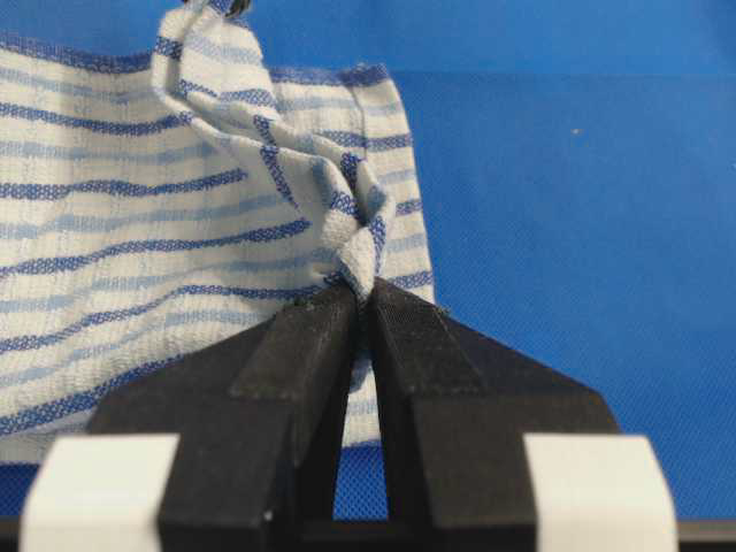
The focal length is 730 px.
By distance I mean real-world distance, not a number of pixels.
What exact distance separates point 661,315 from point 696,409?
0.03 metres

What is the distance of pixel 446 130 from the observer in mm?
273

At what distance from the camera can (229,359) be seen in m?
0.11

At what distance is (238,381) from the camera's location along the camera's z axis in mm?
98

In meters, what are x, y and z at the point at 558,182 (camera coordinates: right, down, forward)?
(0.075, -0.033, 0.270)

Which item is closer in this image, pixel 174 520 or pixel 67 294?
pixel 174 520

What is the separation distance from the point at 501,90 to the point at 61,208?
6.58 inches

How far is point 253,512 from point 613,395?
0.19m

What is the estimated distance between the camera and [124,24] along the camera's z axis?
0.905 feet

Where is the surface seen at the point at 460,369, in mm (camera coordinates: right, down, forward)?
(15, 14, 103)

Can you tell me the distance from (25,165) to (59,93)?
29mm

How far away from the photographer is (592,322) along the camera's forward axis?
247mm

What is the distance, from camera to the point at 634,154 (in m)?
0.28

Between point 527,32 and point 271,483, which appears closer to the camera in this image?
point 271,483

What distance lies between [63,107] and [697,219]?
0.747ft

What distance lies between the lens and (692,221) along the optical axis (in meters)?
0.27

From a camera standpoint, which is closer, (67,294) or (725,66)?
(67,294)

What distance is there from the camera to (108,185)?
234 millimetres

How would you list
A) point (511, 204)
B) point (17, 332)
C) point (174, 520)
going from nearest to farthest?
point (174, 520) < point (17, 332) < point (511, 204)

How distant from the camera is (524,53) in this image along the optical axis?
0.966ft

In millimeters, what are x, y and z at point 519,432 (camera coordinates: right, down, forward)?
(19, 19, 87)

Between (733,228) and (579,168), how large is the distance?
61mm

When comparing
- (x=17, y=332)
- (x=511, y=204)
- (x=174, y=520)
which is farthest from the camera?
(x=511, y=204)
